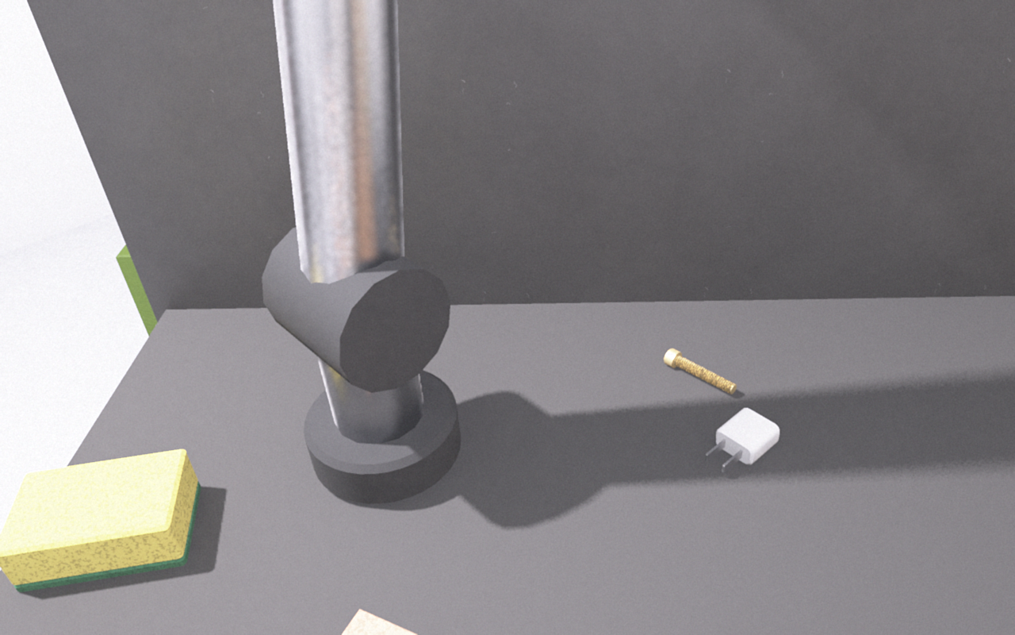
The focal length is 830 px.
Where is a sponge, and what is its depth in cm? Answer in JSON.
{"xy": [100, 521], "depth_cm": 46.9}
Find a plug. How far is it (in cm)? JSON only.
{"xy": [744, 438], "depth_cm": 51.4}
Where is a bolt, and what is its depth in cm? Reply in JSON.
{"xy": [698, 371], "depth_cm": 57.7}
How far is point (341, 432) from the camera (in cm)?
51.2
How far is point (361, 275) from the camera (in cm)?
43.0
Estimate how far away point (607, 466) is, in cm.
52.5
